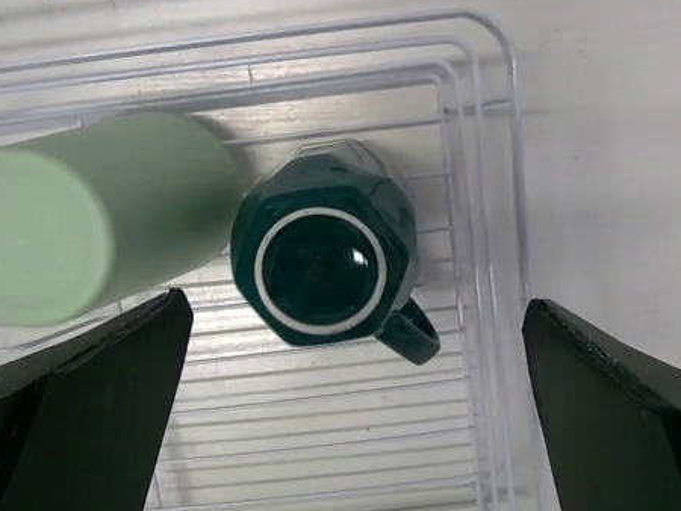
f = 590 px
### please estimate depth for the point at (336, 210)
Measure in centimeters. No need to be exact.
~20 centimeters

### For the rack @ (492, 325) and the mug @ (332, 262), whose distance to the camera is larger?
The rack

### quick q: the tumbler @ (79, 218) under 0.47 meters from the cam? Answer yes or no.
Yes

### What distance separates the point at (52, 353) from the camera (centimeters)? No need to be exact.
~11 centimeters

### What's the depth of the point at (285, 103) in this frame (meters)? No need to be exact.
~0.33 meters

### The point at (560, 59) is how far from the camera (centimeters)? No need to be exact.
~32 centimeters

